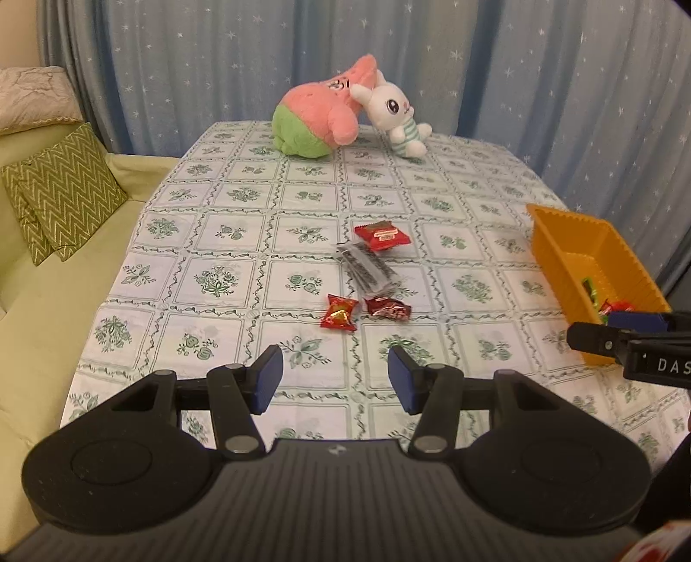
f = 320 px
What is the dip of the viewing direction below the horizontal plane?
46°
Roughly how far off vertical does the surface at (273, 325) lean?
90°
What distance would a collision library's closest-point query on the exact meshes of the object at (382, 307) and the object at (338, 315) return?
1.0cm
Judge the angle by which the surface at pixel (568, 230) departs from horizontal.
73°
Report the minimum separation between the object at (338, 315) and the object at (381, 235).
7.7cm
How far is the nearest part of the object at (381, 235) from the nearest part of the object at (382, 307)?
6.6cm
